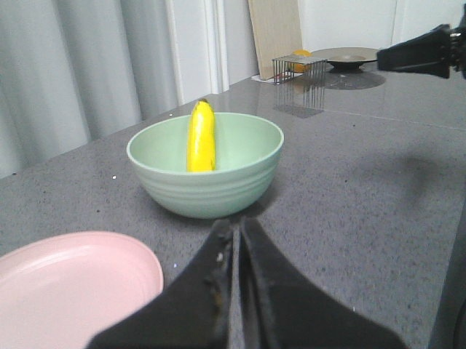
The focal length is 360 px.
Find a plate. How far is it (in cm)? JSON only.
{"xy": [70, 285], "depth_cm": 36.3}
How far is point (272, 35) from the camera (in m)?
1.071
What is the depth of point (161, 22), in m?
0.803
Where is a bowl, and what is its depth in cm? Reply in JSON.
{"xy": [248, 139], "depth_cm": 52.0}
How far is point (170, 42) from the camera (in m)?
0.838
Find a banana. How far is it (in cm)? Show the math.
Position in the image: (201, 137)
Endpoints: (188, 135), (214, 135)
Size in pixels = 214 - 188 = 26 px
Actual size: about 3.7 cm
Distance = focal length * actual size / size in pixels = 360 * 3.7 / 26 = 51.2 cm
